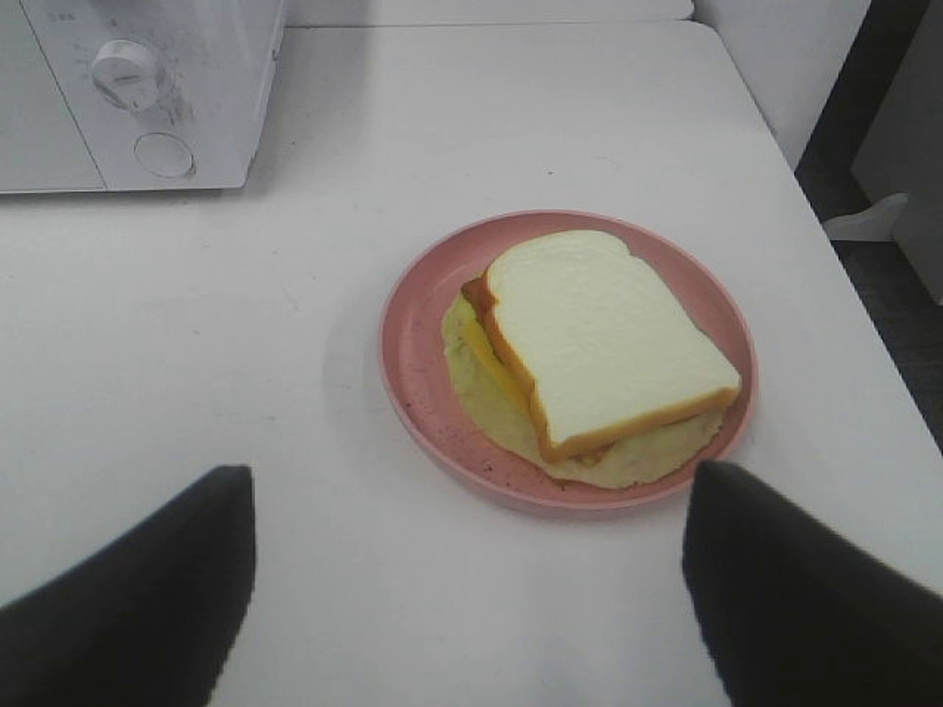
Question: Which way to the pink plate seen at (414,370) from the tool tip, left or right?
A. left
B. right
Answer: A. left

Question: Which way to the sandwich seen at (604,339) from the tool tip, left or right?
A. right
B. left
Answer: A. right

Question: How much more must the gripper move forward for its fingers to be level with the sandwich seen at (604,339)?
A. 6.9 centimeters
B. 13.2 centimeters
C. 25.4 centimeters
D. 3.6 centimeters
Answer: C. 25.4 centimeters

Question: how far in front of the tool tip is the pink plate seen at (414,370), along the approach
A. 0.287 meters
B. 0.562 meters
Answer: A. 0.287 meters

